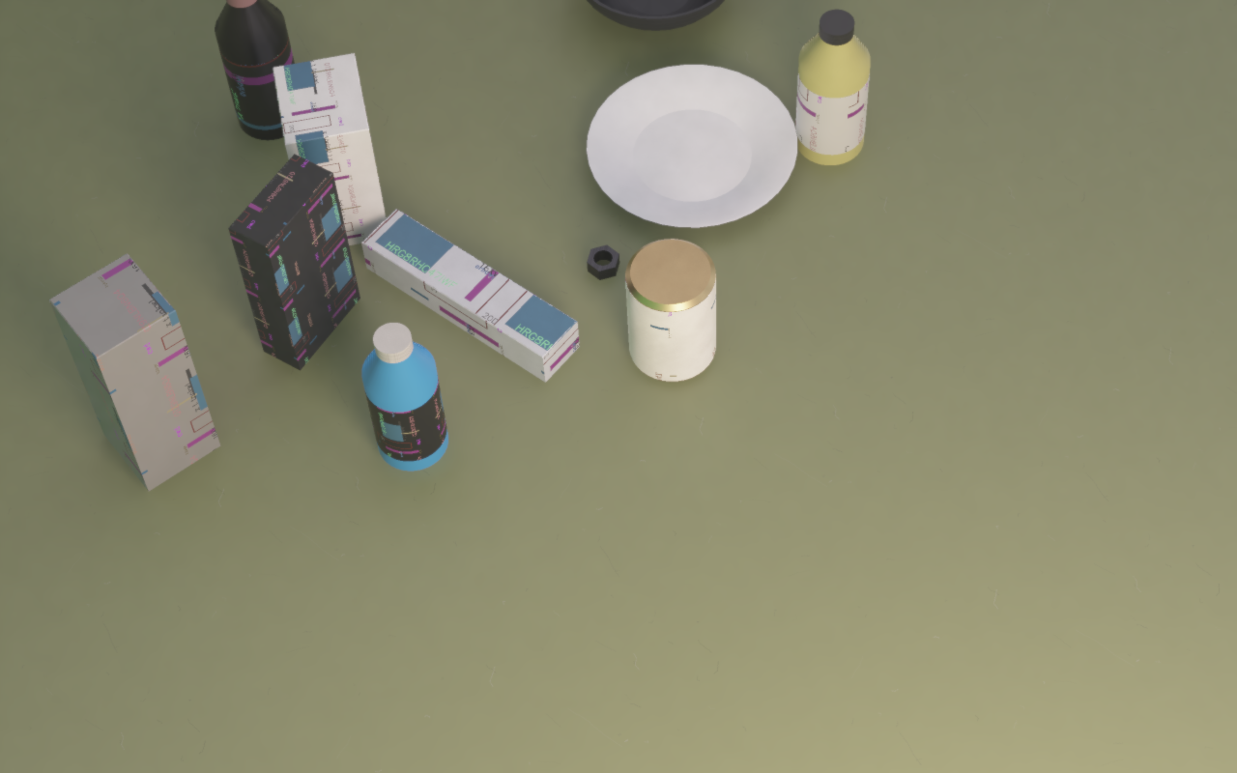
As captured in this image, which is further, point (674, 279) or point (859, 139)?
point (859, 139)

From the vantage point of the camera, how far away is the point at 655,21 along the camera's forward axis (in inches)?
83.17

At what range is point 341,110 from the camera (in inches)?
76.02

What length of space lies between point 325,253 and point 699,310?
0.316 metres

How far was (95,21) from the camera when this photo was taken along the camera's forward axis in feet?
7.222

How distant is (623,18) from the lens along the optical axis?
2.119m

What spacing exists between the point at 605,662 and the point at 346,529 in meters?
0.246

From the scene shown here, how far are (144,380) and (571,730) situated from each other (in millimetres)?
431

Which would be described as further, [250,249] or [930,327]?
[930,327]

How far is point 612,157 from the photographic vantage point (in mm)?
2070

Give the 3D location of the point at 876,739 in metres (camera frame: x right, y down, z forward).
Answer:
(0.197, 0.270, 1.757)

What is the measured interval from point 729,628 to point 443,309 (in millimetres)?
389

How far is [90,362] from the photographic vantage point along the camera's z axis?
177.8 cm

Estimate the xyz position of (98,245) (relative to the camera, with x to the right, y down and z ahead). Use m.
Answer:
(-0.464, -0.125, 2.050)

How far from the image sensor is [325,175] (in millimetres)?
1860

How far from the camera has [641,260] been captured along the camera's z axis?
188.2 cm
